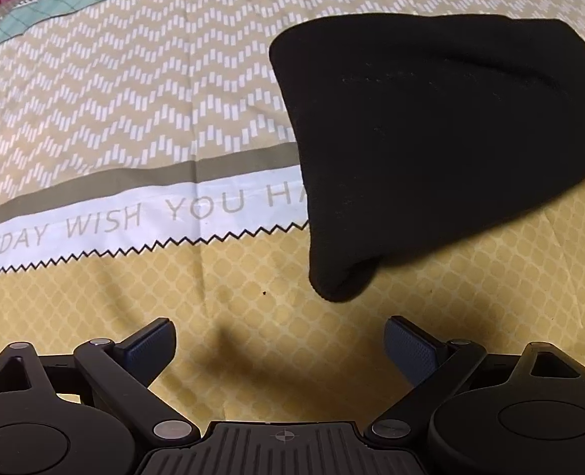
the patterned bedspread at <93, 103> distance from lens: 28.5 cm.
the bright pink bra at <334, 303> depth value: Not visible.
